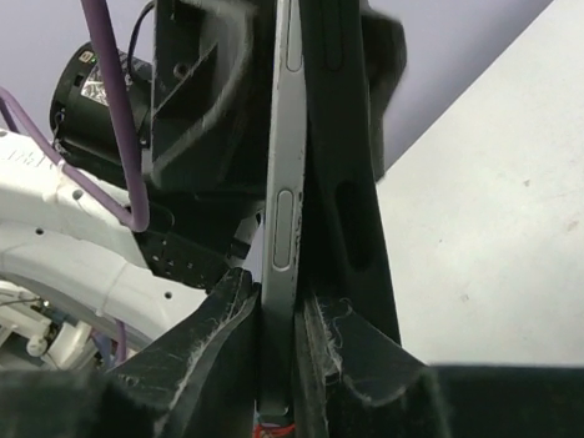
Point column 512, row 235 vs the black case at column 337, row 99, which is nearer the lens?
black case at column 337, row 99
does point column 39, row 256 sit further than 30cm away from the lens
Yep
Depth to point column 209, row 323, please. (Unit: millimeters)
98
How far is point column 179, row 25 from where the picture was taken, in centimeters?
18.7
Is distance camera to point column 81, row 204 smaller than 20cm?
Nope
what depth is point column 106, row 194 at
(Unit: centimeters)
33.7
